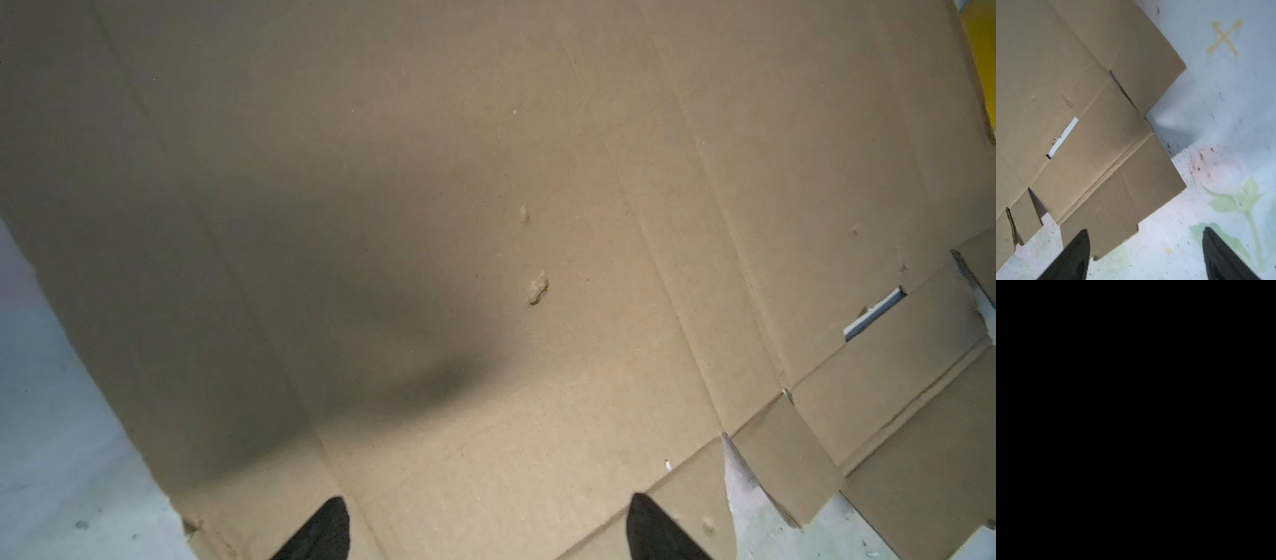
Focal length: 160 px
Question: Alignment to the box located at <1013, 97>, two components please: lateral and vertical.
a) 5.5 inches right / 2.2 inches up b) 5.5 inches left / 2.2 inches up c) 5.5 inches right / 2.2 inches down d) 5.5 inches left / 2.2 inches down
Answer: b)

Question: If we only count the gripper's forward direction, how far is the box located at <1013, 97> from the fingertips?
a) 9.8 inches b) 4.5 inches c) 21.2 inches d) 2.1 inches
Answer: b)

